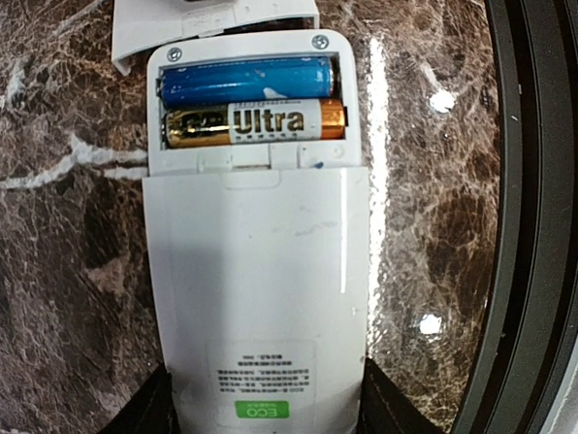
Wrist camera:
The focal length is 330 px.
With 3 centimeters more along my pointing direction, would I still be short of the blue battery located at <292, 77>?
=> no
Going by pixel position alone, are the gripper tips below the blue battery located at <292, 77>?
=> yes
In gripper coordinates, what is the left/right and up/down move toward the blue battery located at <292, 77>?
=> right: 0.5 centimeters and up: 8.4 centimeters
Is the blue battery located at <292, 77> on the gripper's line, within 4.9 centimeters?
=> no
